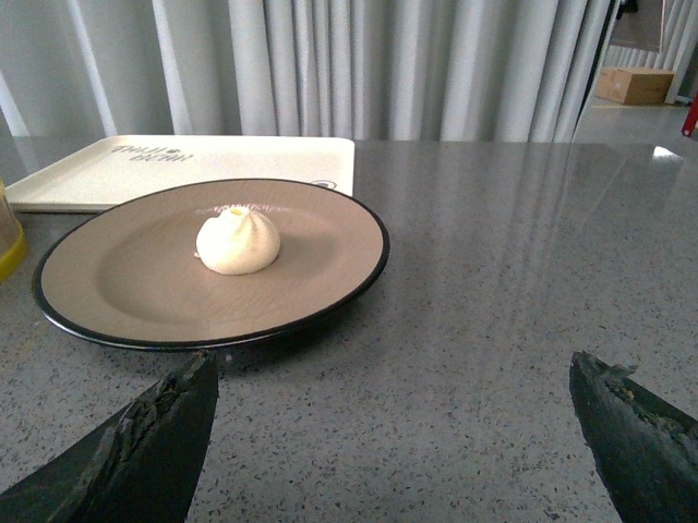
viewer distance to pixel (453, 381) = 24.9 cm
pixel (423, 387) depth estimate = 24.5 cm
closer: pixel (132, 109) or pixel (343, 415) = pixel (343, 415)
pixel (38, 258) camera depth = 37.0 cm
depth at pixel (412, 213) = 45.9 cm
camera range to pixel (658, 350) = 27.5 cm
